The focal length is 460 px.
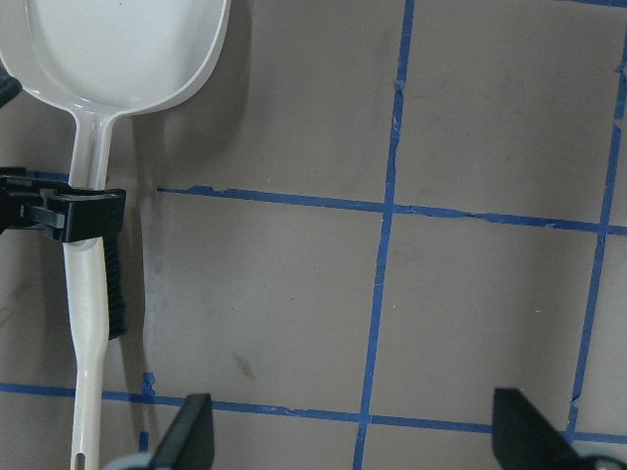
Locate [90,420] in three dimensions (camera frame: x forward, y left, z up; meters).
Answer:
(0.449, 0.216, -0.181)

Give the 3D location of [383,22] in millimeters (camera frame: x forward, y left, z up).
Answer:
(481, -72, 221)

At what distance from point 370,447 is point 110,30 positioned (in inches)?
21.08

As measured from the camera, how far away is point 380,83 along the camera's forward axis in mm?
487

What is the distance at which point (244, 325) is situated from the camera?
51.3cm

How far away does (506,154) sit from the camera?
495 millimetres

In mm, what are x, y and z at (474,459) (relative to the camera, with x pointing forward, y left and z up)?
(530, -185, -259)

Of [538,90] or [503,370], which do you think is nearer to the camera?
[538,90]

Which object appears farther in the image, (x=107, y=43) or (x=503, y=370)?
(x=503, y=370)

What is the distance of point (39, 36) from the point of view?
481 mm

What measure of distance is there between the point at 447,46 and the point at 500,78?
6.6cm

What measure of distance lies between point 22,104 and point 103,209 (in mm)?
217

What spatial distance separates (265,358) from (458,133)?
32.3 centimetres

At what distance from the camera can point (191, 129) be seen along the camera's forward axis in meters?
0.492

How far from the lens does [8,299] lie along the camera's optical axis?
1.671ft

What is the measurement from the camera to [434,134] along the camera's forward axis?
49.3 cm

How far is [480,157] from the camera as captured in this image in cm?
49.5

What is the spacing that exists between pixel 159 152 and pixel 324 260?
0.212m

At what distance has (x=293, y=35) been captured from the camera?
48.2 centimetres

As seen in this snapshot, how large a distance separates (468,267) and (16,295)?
1.637 feet
